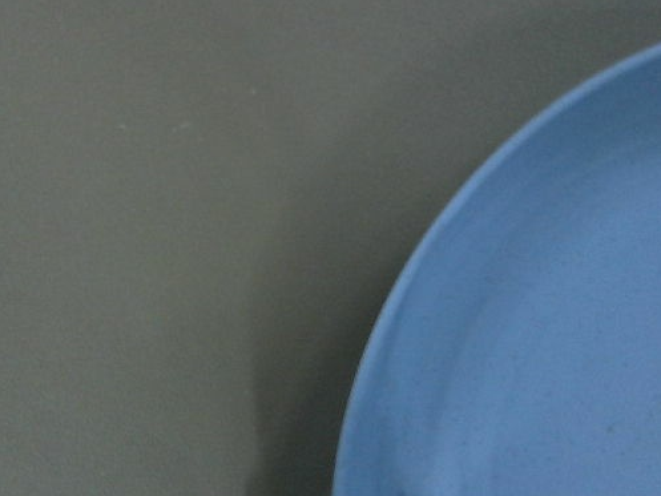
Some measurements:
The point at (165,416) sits 0.153 meters from the camera.
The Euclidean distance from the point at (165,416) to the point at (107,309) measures 0.031 meters.
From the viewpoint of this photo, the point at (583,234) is 0.159 meters away.
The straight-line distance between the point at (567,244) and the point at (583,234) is 0.005 meters.
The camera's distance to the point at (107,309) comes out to 0.150 meters.
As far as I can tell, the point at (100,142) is 0.148 meters from the camera.
